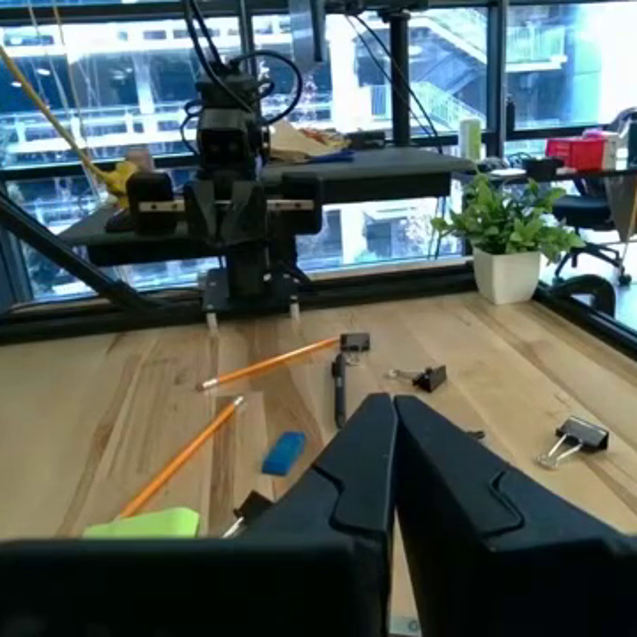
estimated depth of the binder clip at (577, 432): 0.440 m
estimated depth of the orange pencil at (181, 459): 0.445 m
the binder clip at (577, 432) side relative to gripper (left/right): right
in-plane offset from the gripper axis to the orange pencil at (181, 459): 0.137 m to the left / 0.202 m down
vertical error from the gripper's centerline to the binder clip at (577, 432), wrist view: 0.180 m down
